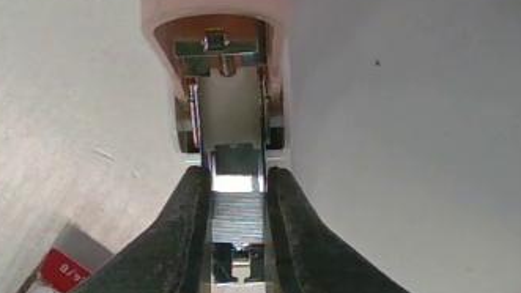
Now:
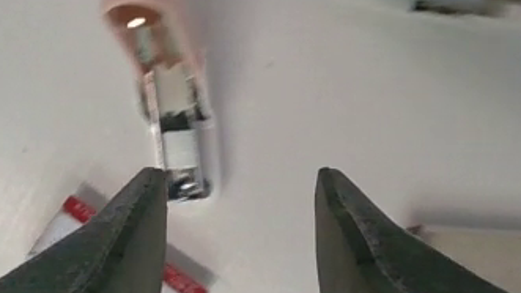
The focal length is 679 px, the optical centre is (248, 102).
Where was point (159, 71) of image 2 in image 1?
[212, 79]
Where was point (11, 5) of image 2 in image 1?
out of view
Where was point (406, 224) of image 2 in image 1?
out of view
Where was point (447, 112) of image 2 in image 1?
out of view
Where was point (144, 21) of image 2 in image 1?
[233, 30]
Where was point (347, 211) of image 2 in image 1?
on the gripper
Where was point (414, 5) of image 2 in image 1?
out of view
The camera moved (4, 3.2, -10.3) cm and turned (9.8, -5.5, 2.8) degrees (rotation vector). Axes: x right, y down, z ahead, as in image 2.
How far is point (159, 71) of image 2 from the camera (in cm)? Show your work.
Same point in image 1: (212, 79)
Lens distortion: small
Corrected for the turn = (212, 79) rotated by (-9.8, 5.5, -2.8) degrees = (279, 196)
Disparity in y = 196 - 71 = 125 px
Pixels from centre = 196 - 102 = 94 px
Depth = (focal length * move down - pixels from centre * move ahead) / disparity = (679 * 3.2 - 94 * (-10.3)) / 125 = (2172.8 - (-968.2)) / 125 = 3141 / 125 = 25.1 cm
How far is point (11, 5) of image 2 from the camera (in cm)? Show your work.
Same point in image 1: out of view, so can't triangulate
Depth: about 27.3 cm
